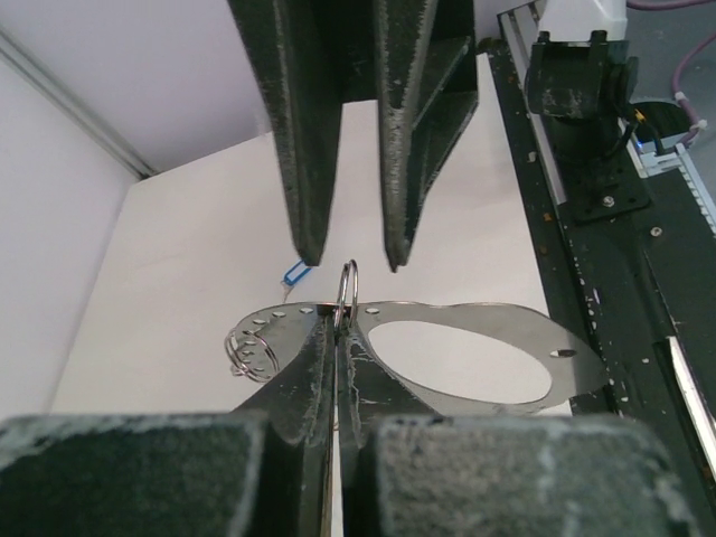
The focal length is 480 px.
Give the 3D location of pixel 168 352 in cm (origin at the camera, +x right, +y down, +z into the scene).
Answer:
(-26.3, 11.7, 65.6)

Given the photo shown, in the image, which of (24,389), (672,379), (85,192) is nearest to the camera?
(672,379)

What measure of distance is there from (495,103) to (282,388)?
2.118 feet

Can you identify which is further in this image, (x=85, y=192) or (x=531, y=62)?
(x=85, y=192)

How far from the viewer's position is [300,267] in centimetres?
63.6

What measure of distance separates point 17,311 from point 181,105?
0.440 m

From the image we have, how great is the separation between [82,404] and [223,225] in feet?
1.086

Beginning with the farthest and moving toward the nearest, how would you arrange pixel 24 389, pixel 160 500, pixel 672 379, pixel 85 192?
pixel 85 192 → pixel 24 389 → pixel 672 379 → pixel 160 500

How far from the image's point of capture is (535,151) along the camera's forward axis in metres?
0.587

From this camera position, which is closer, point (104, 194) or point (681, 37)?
point (681, 37)

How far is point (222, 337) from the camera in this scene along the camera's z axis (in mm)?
632

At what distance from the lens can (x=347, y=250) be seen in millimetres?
622

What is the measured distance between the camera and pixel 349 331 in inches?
5.15

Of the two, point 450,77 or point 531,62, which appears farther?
point 531,62

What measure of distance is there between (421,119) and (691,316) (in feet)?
1.278

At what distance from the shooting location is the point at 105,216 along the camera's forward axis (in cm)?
88.1

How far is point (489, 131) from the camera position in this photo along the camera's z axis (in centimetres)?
63.3

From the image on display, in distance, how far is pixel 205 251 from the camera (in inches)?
29.21

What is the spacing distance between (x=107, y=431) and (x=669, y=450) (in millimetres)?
447

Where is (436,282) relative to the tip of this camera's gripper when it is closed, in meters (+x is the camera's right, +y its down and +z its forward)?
(0.094, -0.003, 0.393)

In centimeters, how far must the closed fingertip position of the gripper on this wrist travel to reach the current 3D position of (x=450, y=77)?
9.8

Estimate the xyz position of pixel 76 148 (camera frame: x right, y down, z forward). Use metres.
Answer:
(-0.510, -0.218, 0.850)

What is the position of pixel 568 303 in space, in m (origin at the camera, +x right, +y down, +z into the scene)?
(0.205, 0.034, 0.473)

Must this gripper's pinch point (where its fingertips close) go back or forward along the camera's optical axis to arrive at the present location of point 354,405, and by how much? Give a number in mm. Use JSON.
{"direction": "back", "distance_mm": 67}

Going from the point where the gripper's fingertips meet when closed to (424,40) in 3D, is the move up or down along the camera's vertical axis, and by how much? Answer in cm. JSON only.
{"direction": "up", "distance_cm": 8.0}

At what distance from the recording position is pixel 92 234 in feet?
2.770

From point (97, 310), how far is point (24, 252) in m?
0.139
